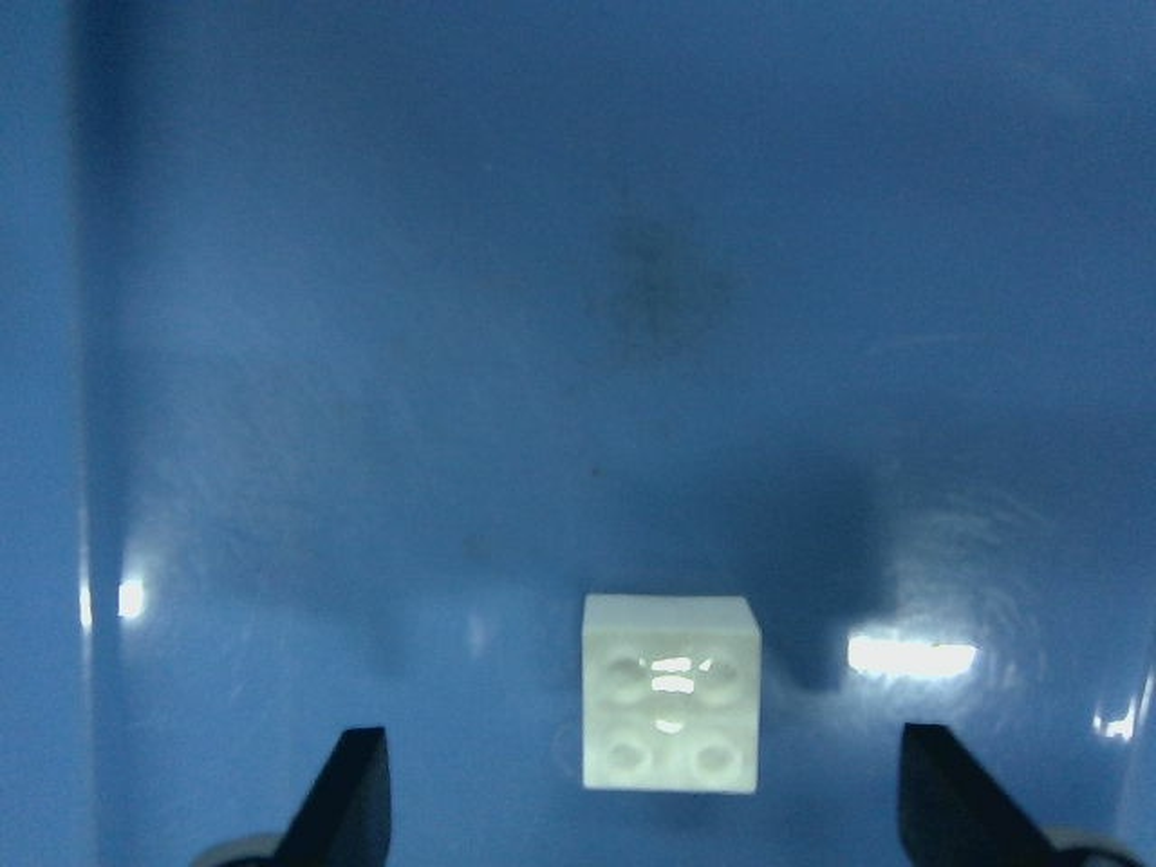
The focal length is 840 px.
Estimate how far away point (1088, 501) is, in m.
0.16
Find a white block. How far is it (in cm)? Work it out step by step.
Location: (669, 660)
Opposite edges: (669, 789), (672, 596)
Size in pixels = √((672 − 669)² + (789 − 596)²) = 193 px
Actual size ≈ 3.6 cm
Depth = focal length × actual size ÷ size in pixels = 840 × 3.6 ÷ 193 = 15.7 cm
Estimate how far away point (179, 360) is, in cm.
17.0
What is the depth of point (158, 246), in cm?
16.6
